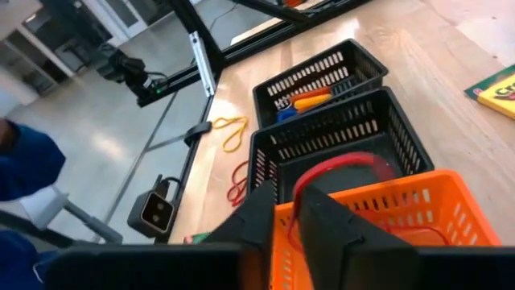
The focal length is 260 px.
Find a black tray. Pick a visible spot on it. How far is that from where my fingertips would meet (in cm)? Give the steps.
Where the fingertips would meet: at (284, 190), depth ≈ 10.9 cm
Black tray: at (344, 68), depth ≈ 37.6 cm
Ahead = object depth − fingertip depth = 37.6 − 10.9 = 26.7 cm
Right of the fingertips ≈ 11.3 cm
Down from the fingertips ≈ -13.2 cm
Straight-line distance = √(ahead² + right² + down²) = √(26.7² + 11.3² + (-13.2)²) = 31.9 cm
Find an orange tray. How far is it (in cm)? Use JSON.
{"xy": [426, 200], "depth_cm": 18.7}
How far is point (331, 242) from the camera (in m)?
0.068
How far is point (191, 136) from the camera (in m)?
0.488
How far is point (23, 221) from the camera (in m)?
0.617
